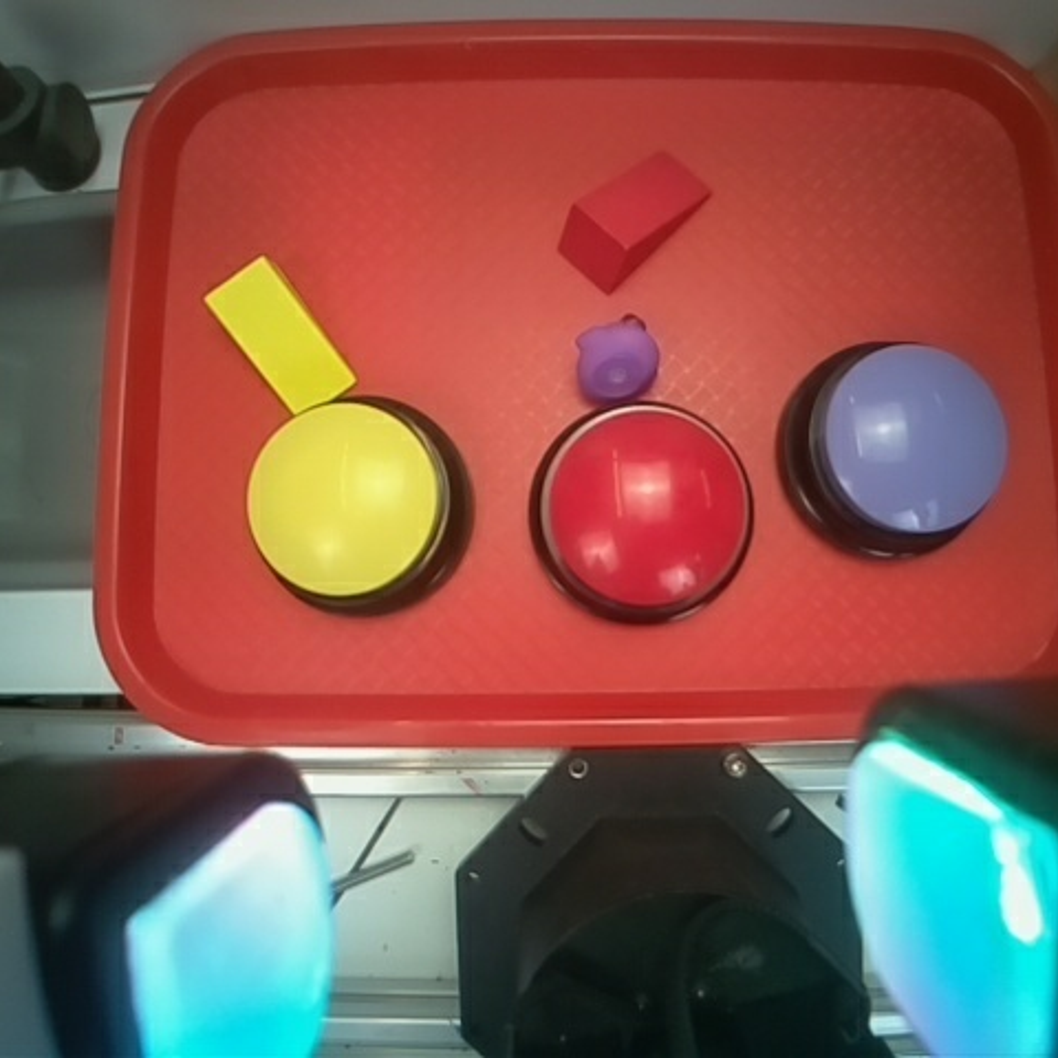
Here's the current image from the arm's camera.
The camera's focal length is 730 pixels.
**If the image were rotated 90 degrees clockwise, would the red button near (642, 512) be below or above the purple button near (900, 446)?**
above

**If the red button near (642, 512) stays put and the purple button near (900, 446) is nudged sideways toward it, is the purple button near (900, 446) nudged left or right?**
left

